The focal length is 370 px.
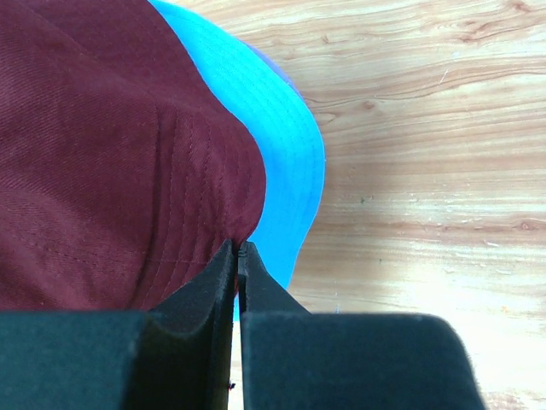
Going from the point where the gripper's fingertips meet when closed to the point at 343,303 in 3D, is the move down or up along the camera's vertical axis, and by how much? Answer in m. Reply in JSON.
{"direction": "down", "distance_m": 0.068}

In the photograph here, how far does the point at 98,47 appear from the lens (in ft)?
0.611

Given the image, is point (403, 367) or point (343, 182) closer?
point (403, 367)

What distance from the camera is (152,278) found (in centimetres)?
18.1

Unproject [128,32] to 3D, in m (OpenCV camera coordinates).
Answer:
(-0.077, -0.092, 0.190)

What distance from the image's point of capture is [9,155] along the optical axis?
148mm

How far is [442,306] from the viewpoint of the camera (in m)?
0.299

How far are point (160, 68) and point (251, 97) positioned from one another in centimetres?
5.0

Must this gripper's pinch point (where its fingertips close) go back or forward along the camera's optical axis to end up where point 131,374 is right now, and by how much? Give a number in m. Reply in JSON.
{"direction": "back", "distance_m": 0.116}

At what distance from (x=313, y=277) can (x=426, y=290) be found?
0.094m

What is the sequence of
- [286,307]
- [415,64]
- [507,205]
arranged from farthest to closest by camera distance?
[415,64], [507,205], [286,307]

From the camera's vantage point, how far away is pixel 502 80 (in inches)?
12.09

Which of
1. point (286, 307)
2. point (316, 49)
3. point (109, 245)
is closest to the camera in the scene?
point (286, 307)

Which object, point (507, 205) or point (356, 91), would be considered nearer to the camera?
point (507, 205)

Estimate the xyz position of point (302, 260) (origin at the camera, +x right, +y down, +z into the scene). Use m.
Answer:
(0.027, 0.051, 0.342)

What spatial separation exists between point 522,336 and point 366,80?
24.4cm

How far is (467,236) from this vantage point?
300 mm

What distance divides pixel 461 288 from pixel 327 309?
109 millimetres

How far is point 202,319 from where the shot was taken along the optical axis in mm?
71

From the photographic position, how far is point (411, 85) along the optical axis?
0.331 meters

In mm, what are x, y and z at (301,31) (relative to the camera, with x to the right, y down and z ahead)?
(29, -178, 375)

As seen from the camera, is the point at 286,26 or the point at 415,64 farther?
the point at 286,26

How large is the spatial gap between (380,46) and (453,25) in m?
0.062

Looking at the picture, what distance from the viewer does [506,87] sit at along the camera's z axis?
306mm

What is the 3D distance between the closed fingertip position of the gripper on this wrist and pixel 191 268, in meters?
0.042

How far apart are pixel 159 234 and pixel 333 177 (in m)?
0.203

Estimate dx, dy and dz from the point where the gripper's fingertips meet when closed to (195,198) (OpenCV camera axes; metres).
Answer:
(-0.024, -0.022, 0.029)
